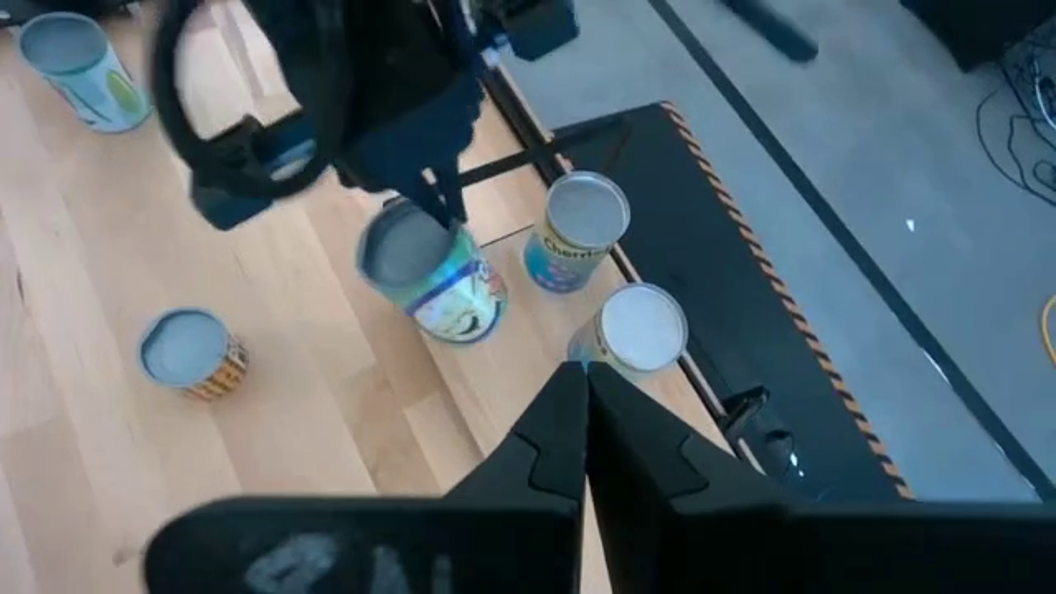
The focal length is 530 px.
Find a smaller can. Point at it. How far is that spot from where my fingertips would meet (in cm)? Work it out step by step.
Where the fingertips would meet: pixel (579, 384), depth ~ 10.9 cm
Smaller can: pixel (192, 353), depth ~ 41.5 cm
Ahead = object depth - fingertip depth = 41.5 - 10.9 = 30.6 cm
Right of the fingertips ~ -27.4 cm
Down from the fingertips ~ 2.9 cm
Straight-line distance = sqrt(ahead**2 + right**2 + down**2) = sqrt(30.6**2 + (-27.4)**2 + 2.9**2) = 41.2 cm
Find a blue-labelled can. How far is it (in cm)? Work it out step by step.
Position in the image: (63, 43)
Opposite edges: (61, 93), (112, 46)
Size in pixels = sqrt((112 - 61)**2 + (93 - 46)**2) = 69 px
Physical size ~ 6.1 cm
Distance from the camera = focal length * physical size / size in pixels = 530 * 6.1 / 69 = 46.9 cm
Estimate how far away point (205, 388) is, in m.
0.421
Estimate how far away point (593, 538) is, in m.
0.428
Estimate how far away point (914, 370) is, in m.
1.635
